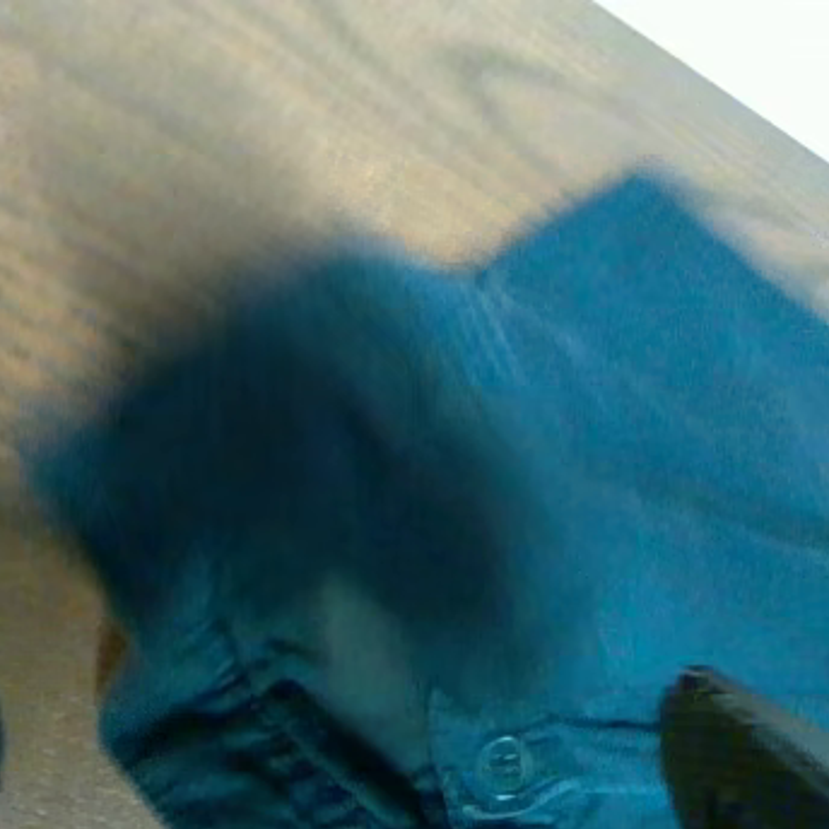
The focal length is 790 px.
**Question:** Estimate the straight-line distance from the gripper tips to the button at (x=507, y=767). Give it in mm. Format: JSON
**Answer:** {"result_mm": 180}

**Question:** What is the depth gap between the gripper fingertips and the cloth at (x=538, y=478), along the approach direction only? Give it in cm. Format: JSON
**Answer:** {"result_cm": 18.1}

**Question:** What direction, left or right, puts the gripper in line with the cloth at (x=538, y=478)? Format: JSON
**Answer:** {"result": "right"}

